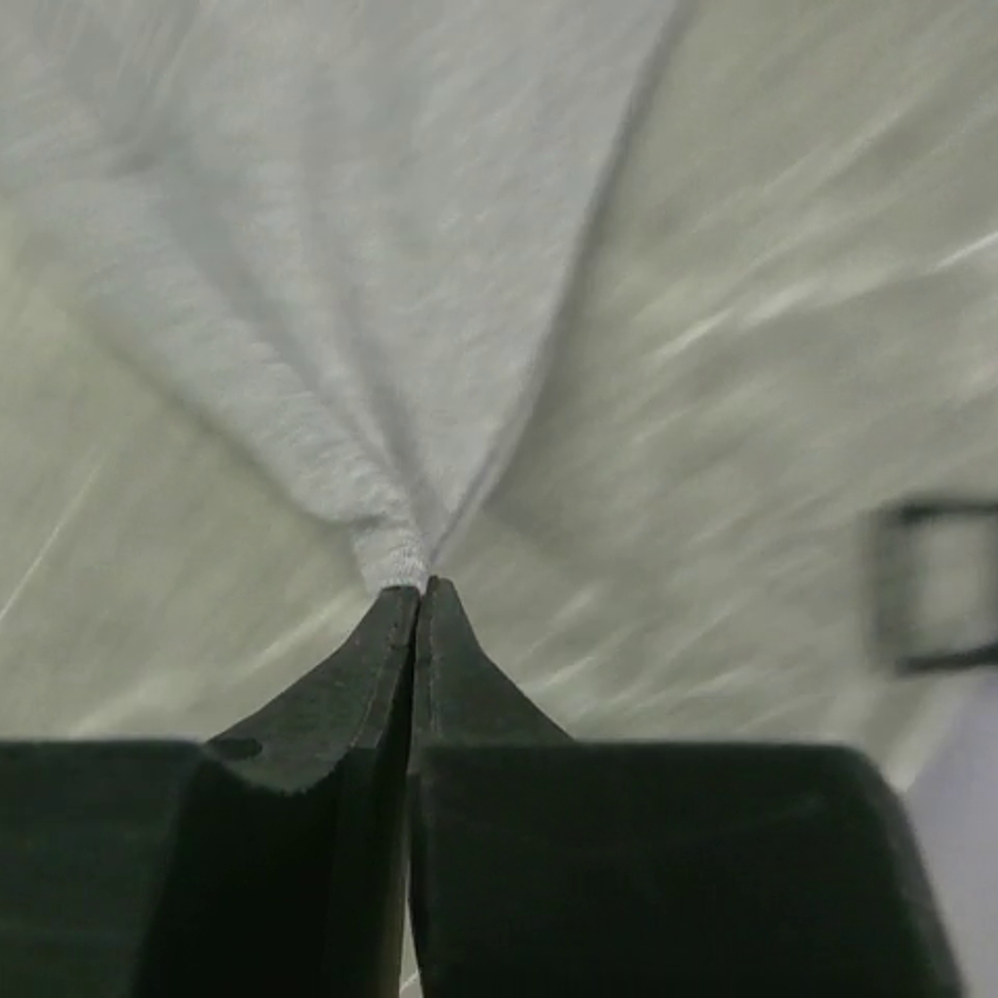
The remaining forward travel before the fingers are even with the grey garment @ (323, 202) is 6 in.
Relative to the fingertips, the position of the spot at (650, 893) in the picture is lower.
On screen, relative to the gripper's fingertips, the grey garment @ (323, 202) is higher.
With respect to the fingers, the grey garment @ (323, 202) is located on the left.
